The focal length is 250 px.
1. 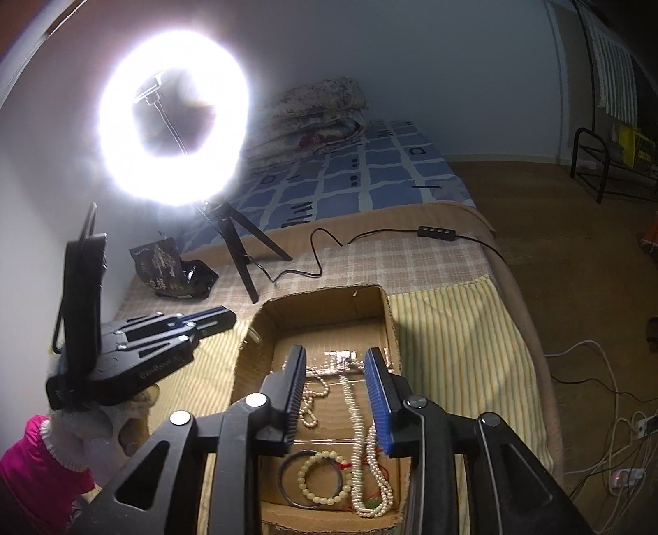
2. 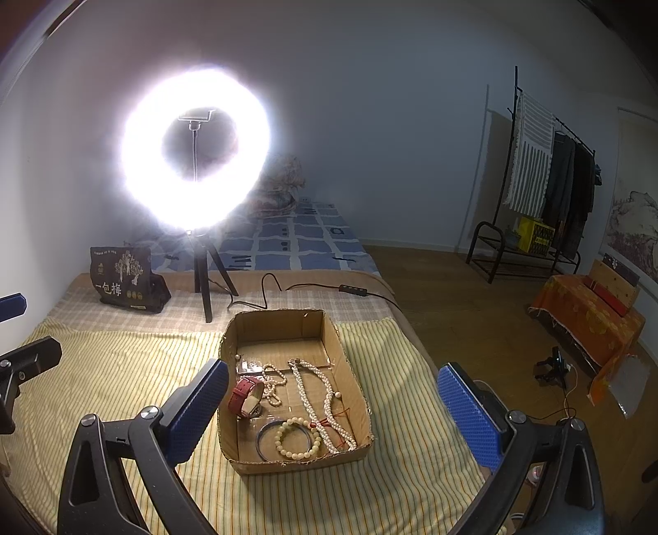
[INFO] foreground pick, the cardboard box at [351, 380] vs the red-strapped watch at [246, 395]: the red-strapped watch
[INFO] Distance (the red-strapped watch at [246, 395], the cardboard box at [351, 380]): 0.141 meters
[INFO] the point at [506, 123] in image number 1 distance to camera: 1.087 meters
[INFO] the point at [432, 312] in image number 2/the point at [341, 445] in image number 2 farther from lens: the point at [432, 312] in image number 2
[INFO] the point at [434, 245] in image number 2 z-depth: 2.025 meters
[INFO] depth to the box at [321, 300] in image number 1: 0.321 meters
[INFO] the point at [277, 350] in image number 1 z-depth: 0.338 meters
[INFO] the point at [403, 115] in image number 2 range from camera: 1.449 meters
